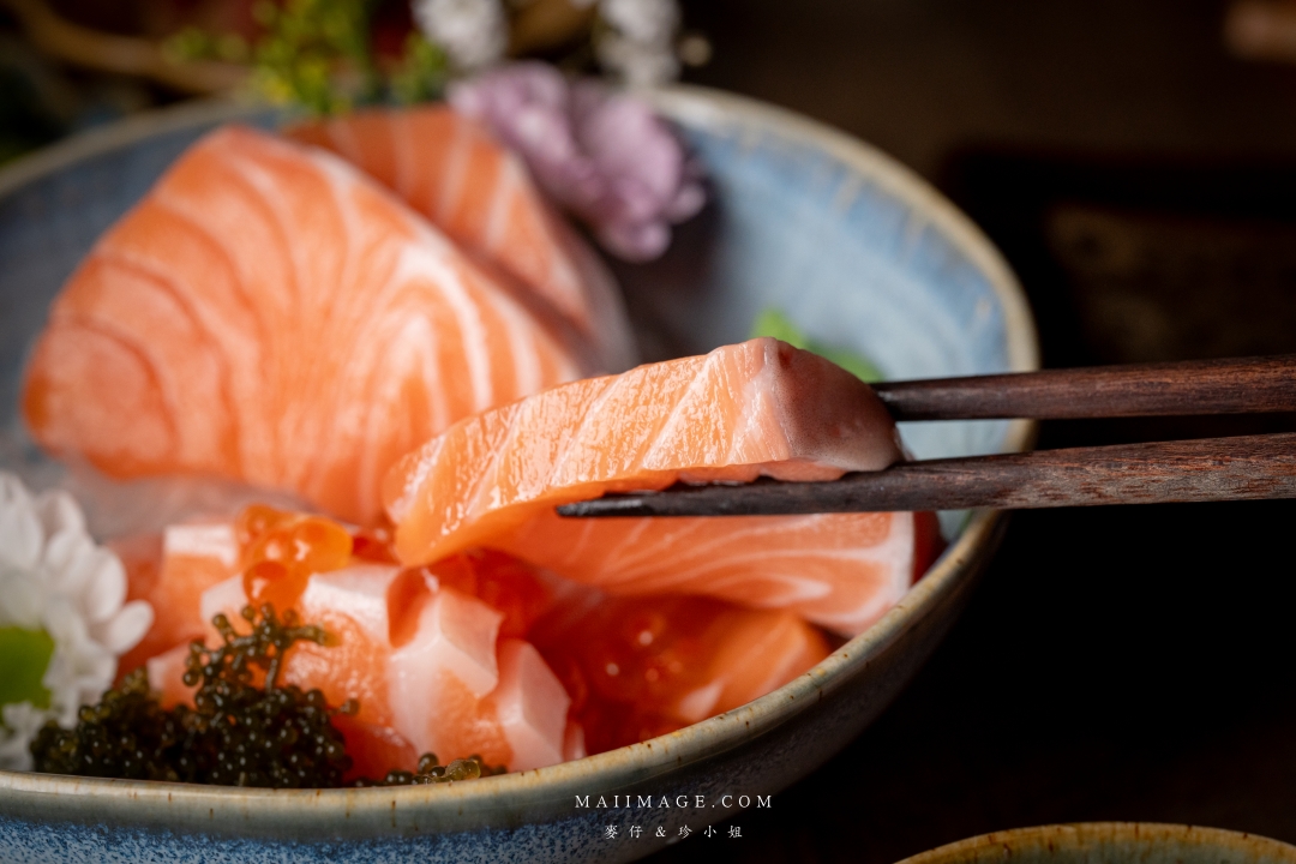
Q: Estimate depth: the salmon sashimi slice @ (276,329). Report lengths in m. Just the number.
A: 0.189
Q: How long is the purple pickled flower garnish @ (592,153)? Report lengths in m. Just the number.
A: 0.035
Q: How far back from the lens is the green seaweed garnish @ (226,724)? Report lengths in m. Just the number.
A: 0.140
